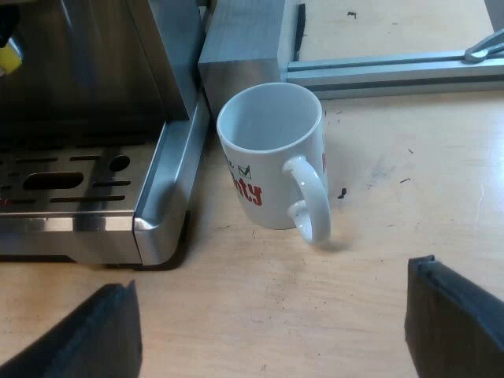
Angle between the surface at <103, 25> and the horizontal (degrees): 88
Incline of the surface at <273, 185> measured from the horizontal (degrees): 89
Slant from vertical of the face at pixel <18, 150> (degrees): 90
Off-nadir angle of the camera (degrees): 43
